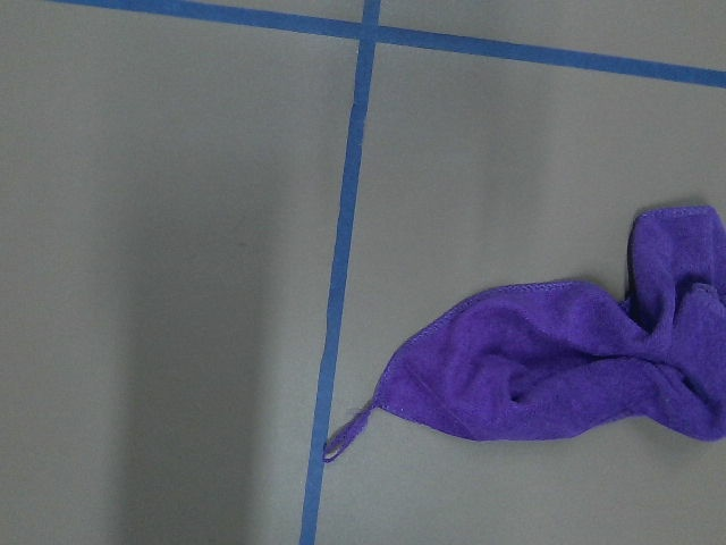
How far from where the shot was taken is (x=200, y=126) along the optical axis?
0.322m

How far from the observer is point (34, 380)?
32.9cm

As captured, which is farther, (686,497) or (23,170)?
(686,497)

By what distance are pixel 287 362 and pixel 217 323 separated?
51 mm

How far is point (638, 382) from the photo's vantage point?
31.4cm

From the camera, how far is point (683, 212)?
0.322 meters

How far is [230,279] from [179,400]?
83 mm

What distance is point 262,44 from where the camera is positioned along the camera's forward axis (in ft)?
1.047

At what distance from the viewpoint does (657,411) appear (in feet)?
1.051

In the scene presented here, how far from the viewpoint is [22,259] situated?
325 mm

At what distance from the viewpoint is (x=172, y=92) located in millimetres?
320

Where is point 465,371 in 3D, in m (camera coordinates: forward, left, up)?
(0.322, -0.062, -0.062)

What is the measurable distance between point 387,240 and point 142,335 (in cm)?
16.5

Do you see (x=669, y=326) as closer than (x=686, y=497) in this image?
Yes

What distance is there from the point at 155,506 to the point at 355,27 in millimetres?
326

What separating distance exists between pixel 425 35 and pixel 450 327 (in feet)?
0.590

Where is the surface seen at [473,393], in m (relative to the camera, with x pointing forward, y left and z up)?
(0.320, -0.067, -0.075)

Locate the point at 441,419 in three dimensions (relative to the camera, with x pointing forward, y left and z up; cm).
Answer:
(32.7, -4.8, -9.3)

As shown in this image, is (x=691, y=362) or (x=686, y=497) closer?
(x=691, y=362)

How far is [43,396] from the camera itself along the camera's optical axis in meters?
0.330

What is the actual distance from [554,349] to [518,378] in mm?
29
